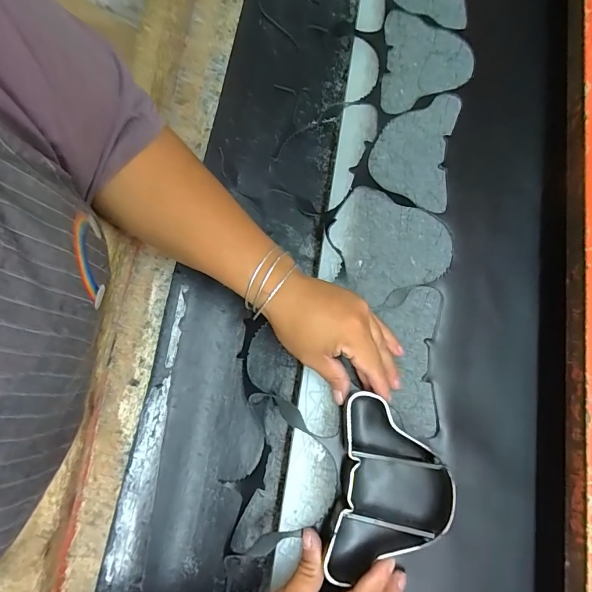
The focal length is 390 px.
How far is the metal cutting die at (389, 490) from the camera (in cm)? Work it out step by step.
Edge pixels: (373, 393), (344, 588)
Actual span ≈ 16.6 cm
Span in the image = √((373 - 344)² + (588 - 393)²) = 197 px
Depth = focal length × actual span / span in the image = 390 × 16.6 / 197 = 32.9 cm
